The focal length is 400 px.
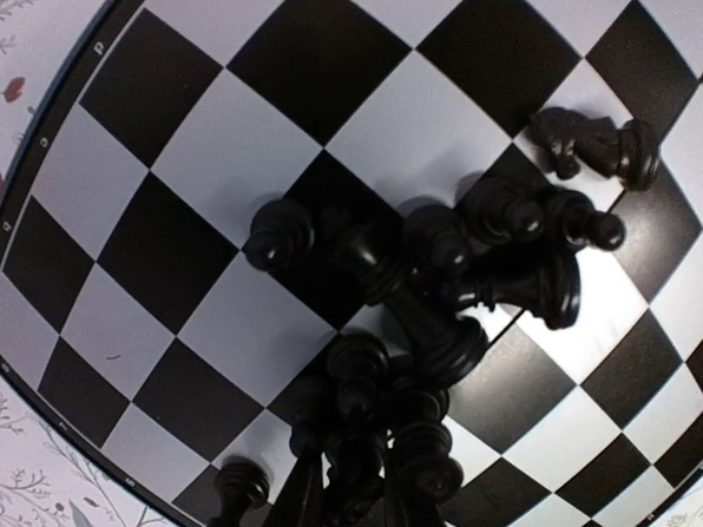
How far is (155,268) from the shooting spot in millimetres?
97

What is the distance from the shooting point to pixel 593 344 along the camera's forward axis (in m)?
0.098

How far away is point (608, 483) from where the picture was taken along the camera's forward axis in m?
0.111

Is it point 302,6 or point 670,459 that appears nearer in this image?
point 302,6

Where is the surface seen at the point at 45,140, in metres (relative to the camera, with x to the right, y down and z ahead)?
(-0.088, -0.035, 0.089)

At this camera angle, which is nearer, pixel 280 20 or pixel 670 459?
pixel 280 20

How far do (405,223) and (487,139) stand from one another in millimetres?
28

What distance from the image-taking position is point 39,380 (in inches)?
4.25

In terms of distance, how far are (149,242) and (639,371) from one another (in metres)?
0.148

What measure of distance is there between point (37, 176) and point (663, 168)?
0.179 meters

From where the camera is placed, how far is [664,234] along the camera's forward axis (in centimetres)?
9.1

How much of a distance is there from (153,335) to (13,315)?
0.197 ft

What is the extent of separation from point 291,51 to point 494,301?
74 mm

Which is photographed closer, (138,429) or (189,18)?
(189,18)

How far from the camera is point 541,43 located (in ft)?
0.267

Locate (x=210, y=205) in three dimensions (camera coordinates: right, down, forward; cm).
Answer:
(-3.4, -1.4, 9.3)

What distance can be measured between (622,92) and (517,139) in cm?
3.6

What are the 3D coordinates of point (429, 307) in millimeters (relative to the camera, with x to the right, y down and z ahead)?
(17, 9, 86)

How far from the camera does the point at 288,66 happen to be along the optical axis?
8.5 cm

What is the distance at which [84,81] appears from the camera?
85 millimetres

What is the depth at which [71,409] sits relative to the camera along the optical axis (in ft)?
0.361
